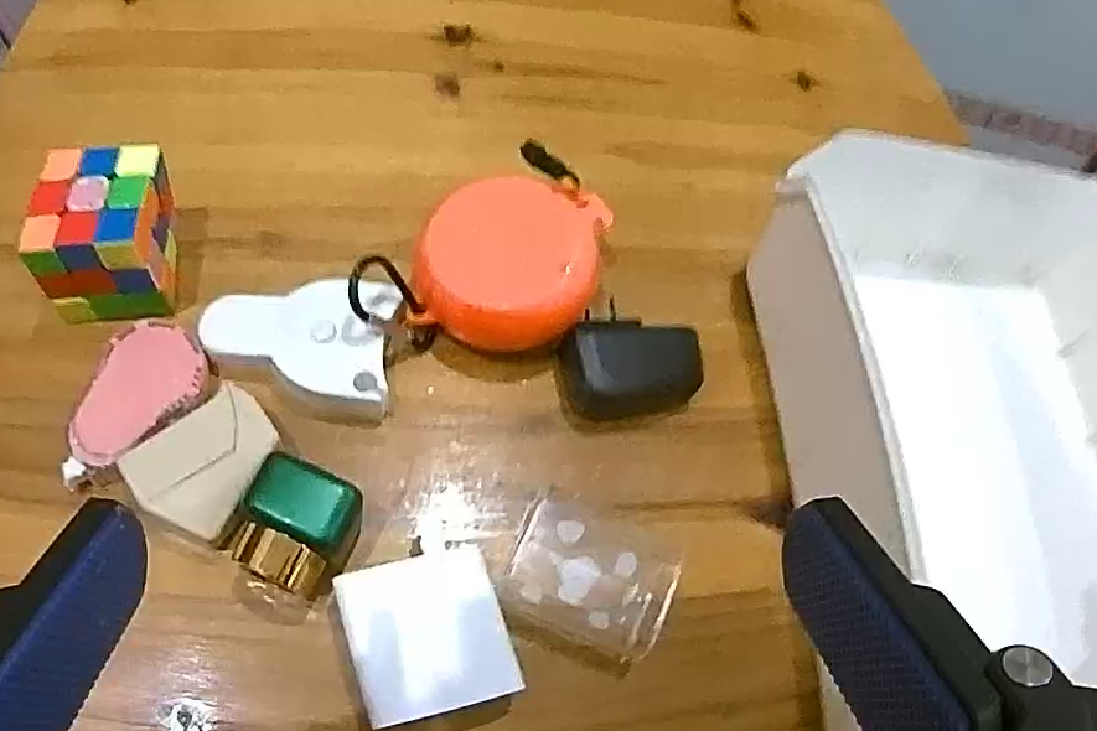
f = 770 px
the black plug adapter at (627, 371) span across: 1.7in
depth of the wooden table at (407, 55): 16.9in
closer to camera (the white square box at (429, 637) vs the black plug adapter at (627, 371)): The white square box
d(the green-capped gold bottle at (295, 525), the orange round case at (503, 265)): 5.1in
farther one between the white bin at (1012, 402) and the colourful puzzle cube at (103, 234): The white bin
the black plug adapter at (627, 371) major axis length: 2.5in
